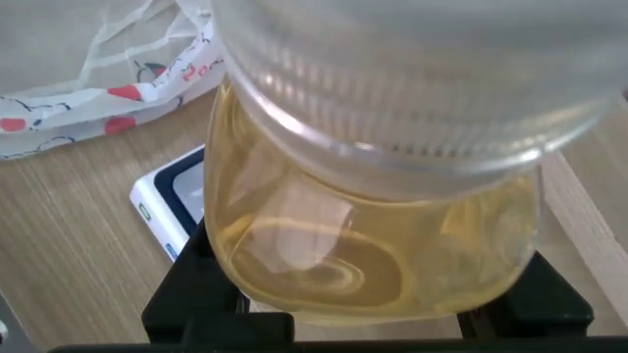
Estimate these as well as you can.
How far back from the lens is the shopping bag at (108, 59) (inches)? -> 13.1 in.
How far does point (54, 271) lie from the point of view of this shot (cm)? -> 25.9 cm.
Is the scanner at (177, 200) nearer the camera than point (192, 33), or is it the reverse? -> The scanner at (177, 200).
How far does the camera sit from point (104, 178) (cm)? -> 29.8 cm.
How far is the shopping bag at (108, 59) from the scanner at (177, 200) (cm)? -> 18.3 cm.
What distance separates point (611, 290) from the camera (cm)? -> 21.6 cm.
